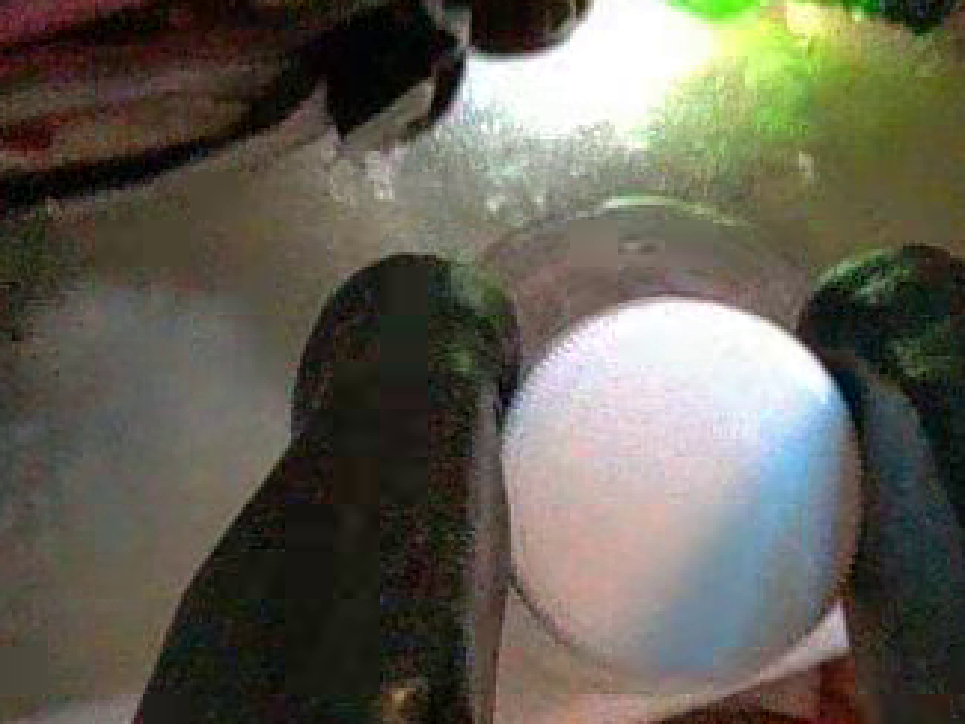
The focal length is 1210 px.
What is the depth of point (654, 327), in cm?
8.9
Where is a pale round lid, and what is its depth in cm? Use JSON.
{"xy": [678, 437], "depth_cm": 8.7}
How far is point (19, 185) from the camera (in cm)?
34.3
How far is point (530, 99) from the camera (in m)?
0.417
